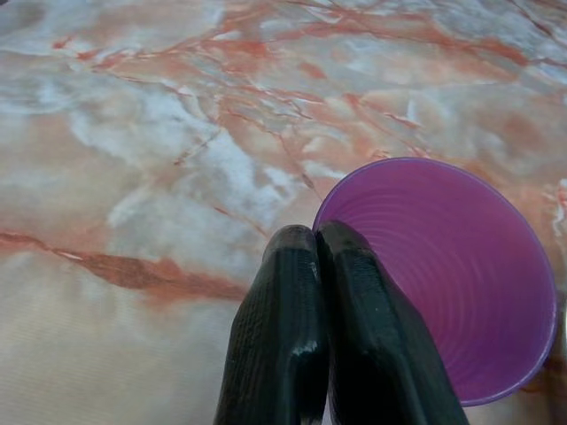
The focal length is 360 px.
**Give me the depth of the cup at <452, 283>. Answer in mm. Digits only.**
143

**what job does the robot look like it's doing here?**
It seems to be handling a purple cup by its rim, either picking it up or setting it down.

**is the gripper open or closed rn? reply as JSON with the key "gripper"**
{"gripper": "closed"}

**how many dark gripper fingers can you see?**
Two dark gripper fingers are visible.

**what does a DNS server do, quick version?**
A DNS server translates domain names into IP addresses.

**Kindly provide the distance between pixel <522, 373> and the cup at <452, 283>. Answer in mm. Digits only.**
49

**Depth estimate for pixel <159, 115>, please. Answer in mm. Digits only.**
250

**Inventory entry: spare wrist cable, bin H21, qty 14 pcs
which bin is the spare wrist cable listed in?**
The spare wrist cable is listed in bin H21.

